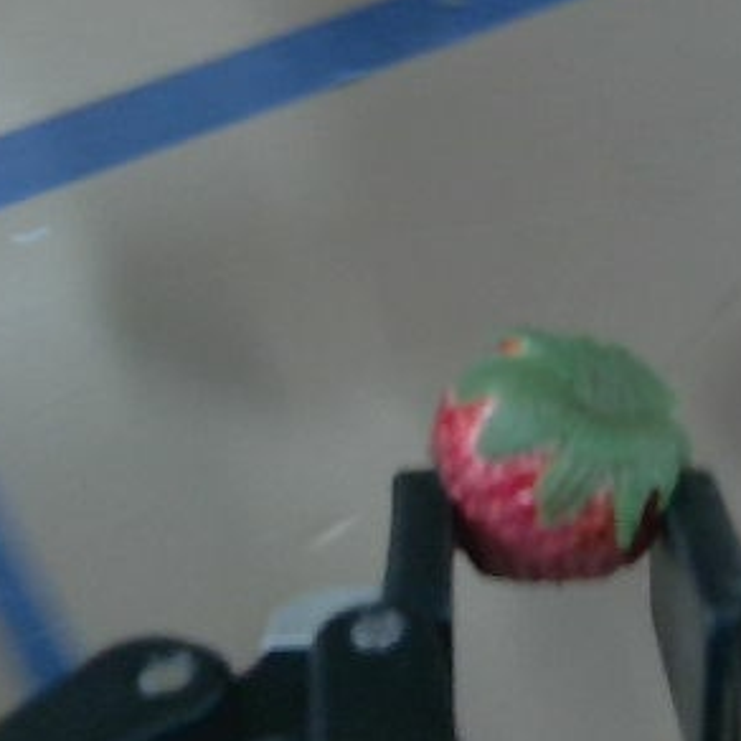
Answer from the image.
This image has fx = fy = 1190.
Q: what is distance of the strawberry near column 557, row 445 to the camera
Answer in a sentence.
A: Looking through the camera, the strawberry near column 557, row 445 is about 13.9 cm away.
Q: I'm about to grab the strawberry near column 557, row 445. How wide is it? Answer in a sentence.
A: The strawberry near column 557, row 445 is approximately 3.1 cm in width.
